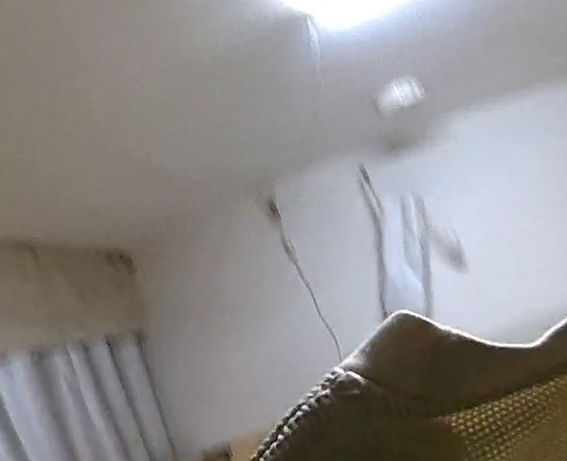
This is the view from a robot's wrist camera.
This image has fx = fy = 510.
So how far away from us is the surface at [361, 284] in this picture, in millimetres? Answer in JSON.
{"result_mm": 1310}
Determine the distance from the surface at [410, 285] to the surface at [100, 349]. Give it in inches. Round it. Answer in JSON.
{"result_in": 31}
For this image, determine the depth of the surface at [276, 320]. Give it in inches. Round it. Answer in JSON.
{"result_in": 53}
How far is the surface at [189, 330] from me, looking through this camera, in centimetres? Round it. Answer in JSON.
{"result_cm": 140}
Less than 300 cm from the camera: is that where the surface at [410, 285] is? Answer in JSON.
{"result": true}
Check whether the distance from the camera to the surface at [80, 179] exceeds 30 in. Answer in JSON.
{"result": true}
